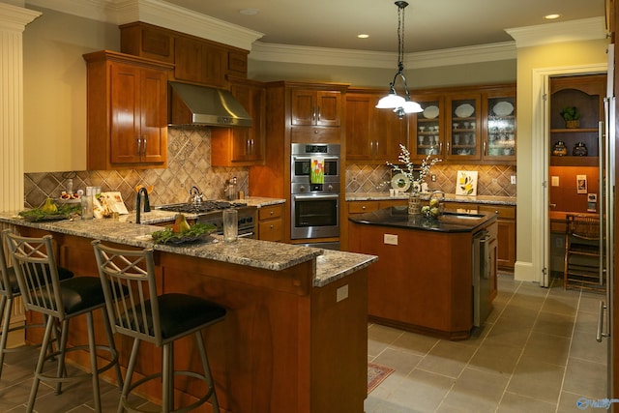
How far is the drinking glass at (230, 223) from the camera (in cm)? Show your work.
Edge pixels: (230, 209), (231, 242)
Physical span ≈ 17.8 cm
Span in the image = √((231 - 230)² + (242 - 209)²) = 33 px
Focal length ≈ 490 px
Depth = focal length × physical span / span in the image = 490 × 17.8 / 33 = 264.3 cm
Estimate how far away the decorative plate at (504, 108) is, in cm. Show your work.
Edge pixels: (492, 108), (514, 108)
Physical span ≈ 28.6 cm
Span in the image = 514 - 492 = 22 px
Depth = focal length × physical span / span in the image = 490 × 28.6 / 22 = 637.0 cm
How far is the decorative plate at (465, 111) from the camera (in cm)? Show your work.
Edge pixels: (454, 110), (474, 110)
Physical span ≈ 27.4 cm
Span in the image = 474 - 454 = 20 px
Depth = focal length × physical span / span in the image = 490 × 27.4 / 20 = 671.3 cm
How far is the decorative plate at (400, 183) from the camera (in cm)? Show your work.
Edge pixels: (400, 172), (400, 192)
Physical span ≈ 28.7 cm
Span in the image = 192 - 172 = 20 px
Depth = focal length × physical span / span in the image = 490 × 28.7 / 20 = 703.1 cm
